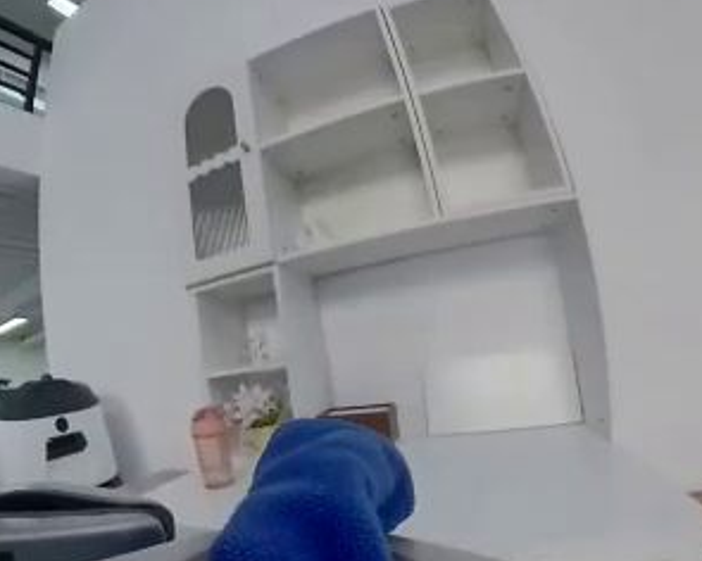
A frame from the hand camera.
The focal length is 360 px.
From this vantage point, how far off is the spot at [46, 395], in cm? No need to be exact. 92 cm.
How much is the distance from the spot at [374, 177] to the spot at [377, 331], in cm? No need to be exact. 47 cm.
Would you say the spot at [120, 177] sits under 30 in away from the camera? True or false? False.
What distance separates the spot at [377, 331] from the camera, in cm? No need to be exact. 105 cm.
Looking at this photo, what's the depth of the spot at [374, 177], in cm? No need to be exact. 111 cm.
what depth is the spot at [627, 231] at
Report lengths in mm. 774 mm.
